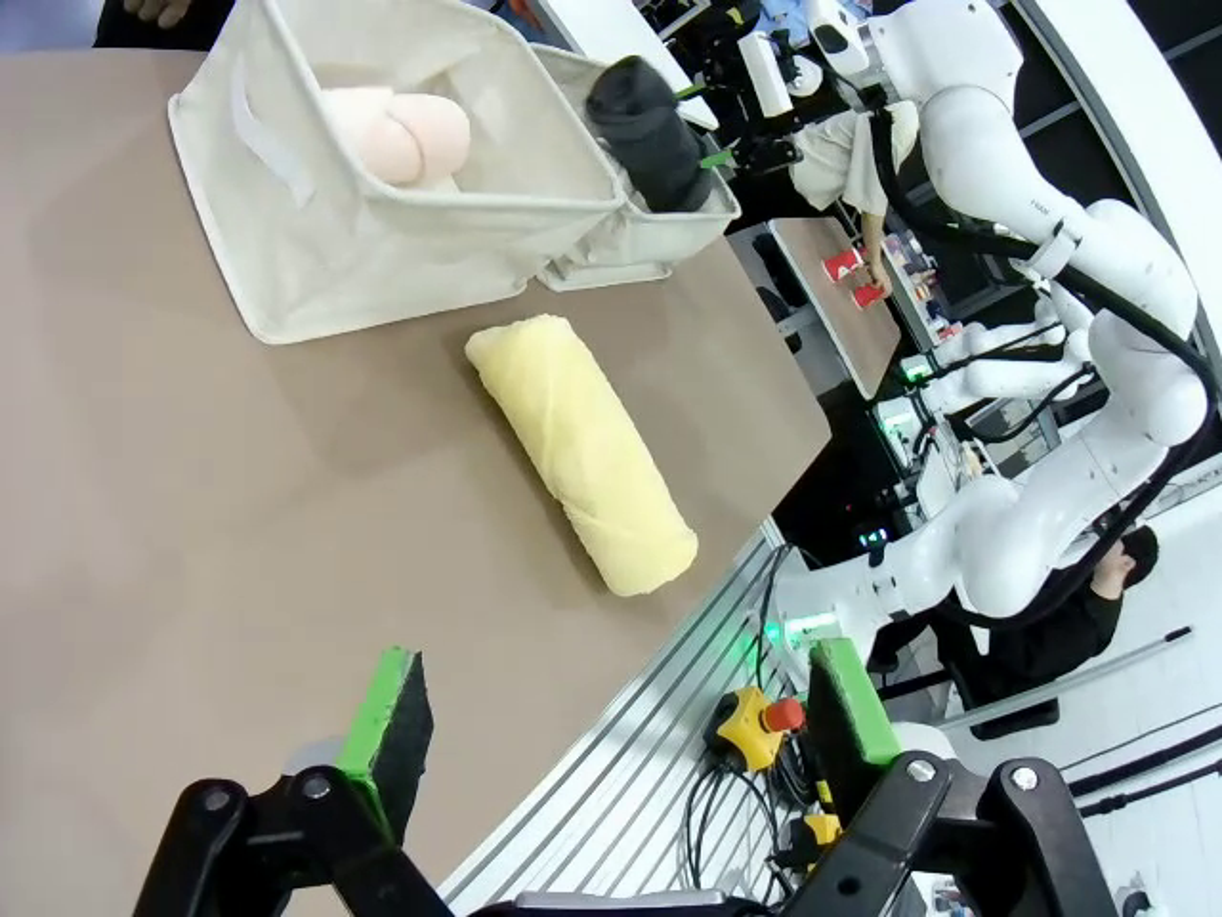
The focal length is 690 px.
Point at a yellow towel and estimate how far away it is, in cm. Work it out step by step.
Position in the image: (569, 421)
Endpoints: (510, 326), (667, 579)
Span in pixels = √((667 - 510)² + (579 - 326)²) = 298 px
Physical span ≈ 21.1 cm
Distance from the camera = focal length · physical span / span in pixels = 690 · 21.1 / 298 = 48.9 cm
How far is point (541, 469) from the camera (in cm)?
50.2
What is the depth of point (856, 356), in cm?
190.7
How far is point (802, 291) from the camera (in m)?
2.015
